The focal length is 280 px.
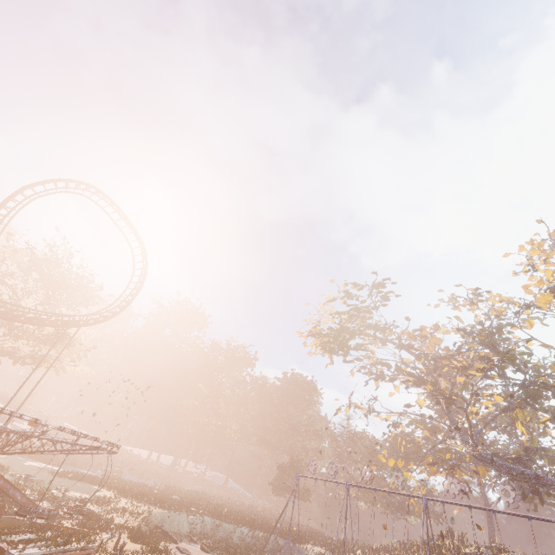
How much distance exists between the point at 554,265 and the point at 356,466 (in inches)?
2205

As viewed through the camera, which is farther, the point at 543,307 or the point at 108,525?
the point at 543,307

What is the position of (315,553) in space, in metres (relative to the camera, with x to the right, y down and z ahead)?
(3.58, 26.24, 26.36)

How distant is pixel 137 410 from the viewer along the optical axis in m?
62.7

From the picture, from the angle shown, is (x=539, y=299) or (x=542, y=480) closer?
(x=542, y=480)

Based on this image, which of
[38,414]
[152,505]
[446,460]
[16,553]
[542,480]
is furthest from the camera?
[38,414]

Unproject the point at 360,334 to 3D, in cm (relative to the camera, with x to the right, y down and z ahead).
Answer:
(910, 624, 3048)

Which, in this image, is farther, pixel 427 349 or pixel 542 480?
pixel 427 349

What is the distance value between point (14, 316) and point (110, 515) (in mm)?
16369

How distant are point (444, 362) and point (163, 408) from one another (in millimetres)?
56520

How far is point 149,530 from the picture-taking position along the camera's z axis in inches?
800

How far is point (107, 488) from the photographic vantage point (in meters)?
25.8

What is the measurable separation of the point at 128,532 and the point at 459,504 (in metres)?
19.0

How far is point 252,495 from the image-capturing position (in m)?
76.0

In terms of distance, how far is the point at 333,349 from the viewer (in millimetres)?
32688

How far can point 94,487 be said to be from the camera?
25594 millimetres

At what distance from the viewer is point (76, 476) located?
87.8ft

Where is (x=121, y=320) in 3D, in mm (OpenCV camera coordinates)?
(-37022, 10209, 66000)

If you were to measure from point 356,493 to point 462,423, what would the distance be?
1790 inches

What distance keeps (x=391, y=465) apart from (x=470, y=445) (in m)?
10.4

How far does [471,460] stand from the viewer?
1236 inches

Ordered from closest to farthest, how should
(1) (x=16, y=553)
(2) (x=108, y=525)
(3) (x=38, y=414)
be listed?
(1) (x=16, y=553)
(2) (x=108, y=525)
(3) (x=38, y=414)

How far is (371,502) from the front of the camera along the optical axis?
52.0m
